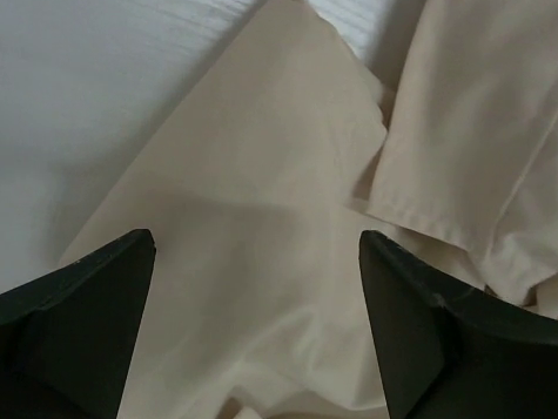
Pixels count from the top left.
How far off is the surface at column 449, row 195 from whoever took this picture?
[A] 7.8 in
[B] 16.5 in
A
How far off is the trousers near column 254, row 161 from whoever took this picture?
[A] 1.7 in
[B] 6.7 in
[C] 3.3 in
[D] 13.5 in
B
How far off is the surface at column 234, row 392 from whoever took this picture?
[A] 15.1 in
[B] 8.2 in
B
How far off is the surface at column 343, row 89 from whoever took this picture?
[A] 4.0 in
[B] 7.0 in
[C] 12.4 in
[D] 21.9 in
B
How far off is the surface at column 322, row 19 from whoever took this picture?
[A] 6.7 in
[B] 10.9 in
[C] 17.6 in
A
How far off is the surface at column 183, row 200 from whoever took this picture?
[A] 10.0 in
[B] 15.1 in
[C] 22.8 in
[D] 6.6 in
D
